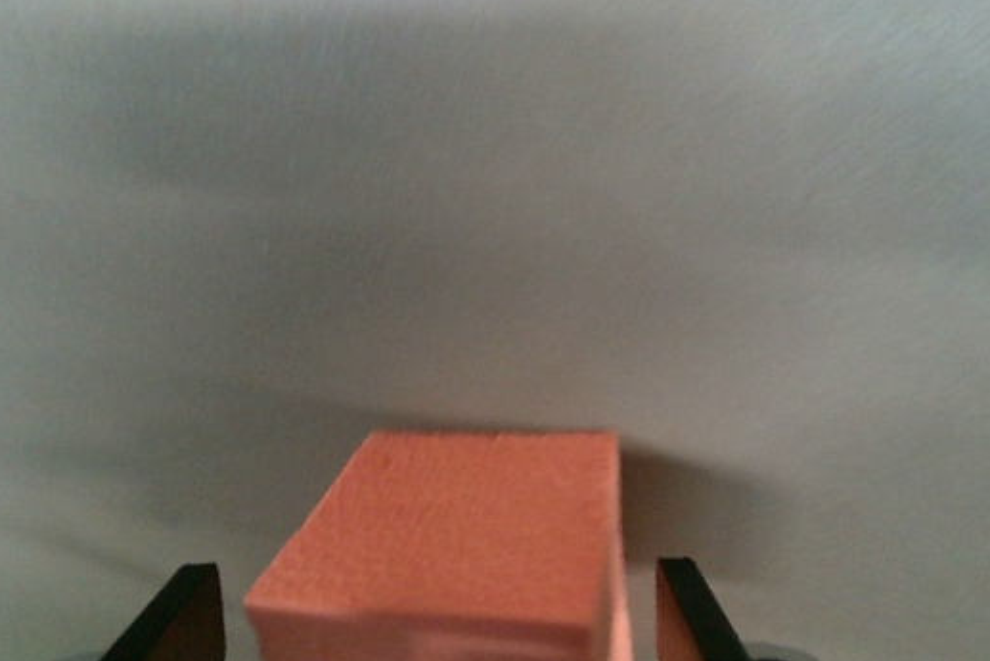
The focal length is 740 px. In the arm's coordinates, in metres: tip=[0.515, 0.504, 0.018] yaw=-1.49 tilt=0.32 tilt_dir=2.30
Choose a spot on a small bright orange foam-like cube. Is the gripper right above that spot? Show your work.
Small bright orange foam-like cube: at (449, 591)
Going straight down, the gripper lands at: (440, 573)
Gap right in the image ≈ 0.012 m
Gap up in the image ≈ 0.021 m (measured in the arm's xy plane; from this camera angle, the point appears below the landing spot)
Image right, in the arm's axes = (cos(yaw), sin(yaw)) = (cos(-1.49), sin(-1.49)) = (0.081, -0.997)
Image up, in the arm's axes = (-sin(yaw), cos(yaw)) = (0.997, 0.081)
Move = gap right × image right + gap up × image up = 0.012 × (0.081, -0.997) + 0.021 × (0.997, 0.081) = (0.022, -0.010) m
New position = tip + move = (0.515, 0.504) + (0.022, -0.010) = (0.537, 0.494) m
Distance to move = √(0.022² + (-0.010)²) = 0.024 m
Lined up (within 0.02 m)? 0.024 ≥ 0.02, so no
